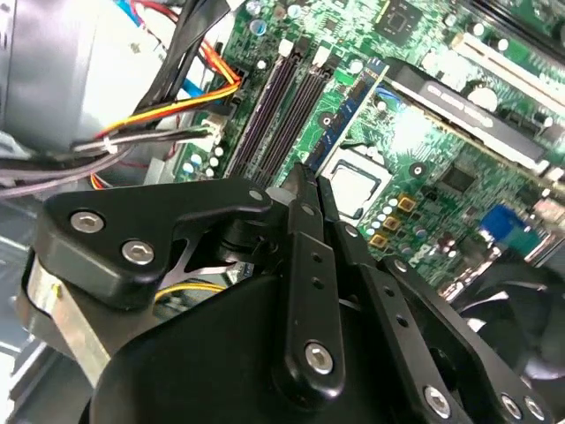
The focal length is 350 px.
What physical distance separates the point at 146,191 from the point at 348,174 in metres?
0.179

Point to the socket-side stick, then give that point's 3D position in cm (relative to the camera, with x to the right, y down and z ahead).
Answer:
(352, 114), at (3.4, -4.5, 16.5)

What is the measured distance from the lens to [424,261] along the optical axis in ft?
0.944

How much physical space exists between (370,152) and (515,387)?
178 mm

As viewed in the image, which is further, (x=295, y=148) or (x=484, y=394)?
(x=295, y=148)

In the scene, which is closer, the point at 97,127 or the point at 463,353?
the point at 463,353

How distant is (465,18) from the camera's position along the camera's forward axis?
0.202 m

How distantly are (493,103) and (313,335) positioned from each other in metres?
0.217

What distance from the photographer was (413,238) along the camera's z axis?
0.910ft

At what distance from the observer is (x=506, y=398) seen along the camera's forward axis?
8.1 centimetres

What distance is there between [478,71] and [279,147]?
0.135 m

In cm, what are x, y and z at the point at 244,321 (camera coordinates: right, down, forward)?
(-0.8, 2.4, 7.4)

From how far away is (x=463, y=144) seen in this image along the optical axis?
0.239 metres

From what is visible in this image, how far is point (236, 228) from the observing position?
11.2 cm

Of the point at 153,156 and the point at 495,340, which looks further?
the point at 153,156

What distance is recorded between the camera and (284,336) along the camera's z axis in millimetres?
67

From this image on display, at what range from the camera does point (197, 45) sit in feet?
0.568

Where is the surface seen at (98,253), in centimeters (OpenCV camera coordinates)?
(-3.6, 0.9, 6.8)
